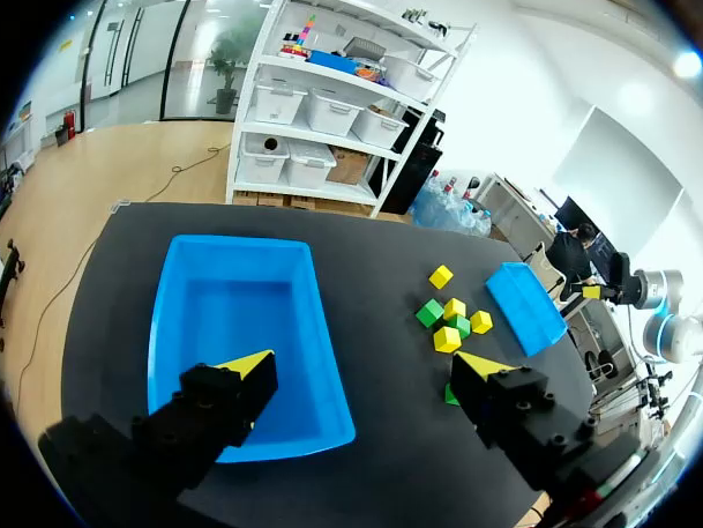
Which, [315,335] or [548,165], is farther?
[548,165]

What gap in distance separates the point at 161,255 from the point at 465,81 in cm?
253.9

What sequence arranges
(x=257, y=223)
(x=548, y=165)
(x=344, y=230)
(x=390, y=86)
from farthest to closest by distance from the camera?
(x=548, y=165)
(x=390, y=86)
(x=344, y=230)
(x=257, y=223)

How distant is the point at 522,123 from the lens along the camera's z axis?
1.956 m

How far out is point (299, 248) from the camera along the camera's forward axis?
28.7cm

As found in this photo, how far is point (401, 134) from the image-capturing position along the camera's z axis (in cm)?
159.8

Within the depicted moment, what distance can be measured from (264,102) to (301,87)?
34.8cm

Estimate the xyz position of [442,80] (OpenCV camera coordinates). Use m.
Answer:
(0.556, -1.163, 1.128)

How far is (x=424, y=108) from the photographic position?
1.266 meters

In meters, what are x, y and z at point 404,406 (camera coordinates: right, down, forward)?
(0.065, 0.180, 0.265)

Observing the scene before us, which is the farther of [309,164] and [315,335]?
[309,164]

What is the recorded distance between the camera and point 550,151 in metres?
2.263

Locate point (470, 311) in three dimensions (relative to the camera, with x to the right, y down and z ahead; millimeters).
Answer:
(238, 95, 441)

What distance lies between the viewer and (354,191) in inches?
69.84

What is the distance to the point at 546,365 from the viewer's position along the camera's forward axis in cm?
41.6

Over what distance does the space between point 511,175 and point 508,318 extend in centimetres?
294.8

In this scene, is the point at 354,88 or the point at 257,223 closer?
the point at 257,223

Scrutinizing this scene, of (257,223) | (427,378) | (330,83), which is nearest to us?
(427,378)

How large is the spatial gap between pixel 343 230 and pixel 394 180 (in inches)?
55.59

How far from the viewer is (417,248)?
514mm

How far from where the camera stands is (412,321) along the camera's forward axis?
0.369m

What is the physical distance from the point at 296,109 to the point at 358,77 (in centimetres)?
39.9

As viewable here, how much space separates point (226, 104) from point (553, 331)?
11.004 feet
